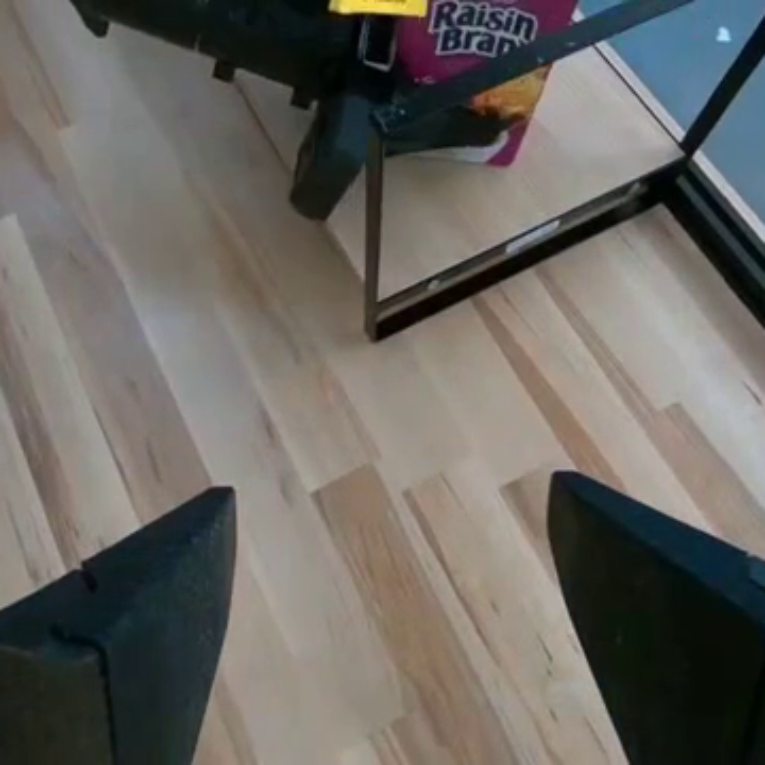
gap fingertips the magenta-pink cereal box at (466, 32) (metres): 0.290
